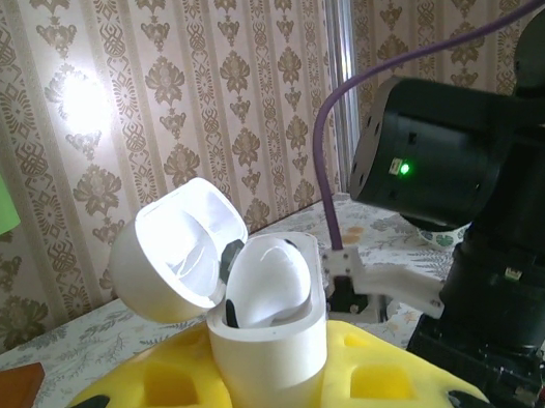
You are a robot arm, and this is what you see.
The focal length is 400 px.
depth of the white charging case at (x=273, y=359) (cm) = 7
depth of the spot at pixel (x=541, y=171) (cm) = 19
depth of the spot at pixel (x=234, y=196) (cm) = 75
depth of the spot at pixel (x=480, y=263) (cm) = 21
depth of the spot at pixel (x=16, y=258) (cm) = 51
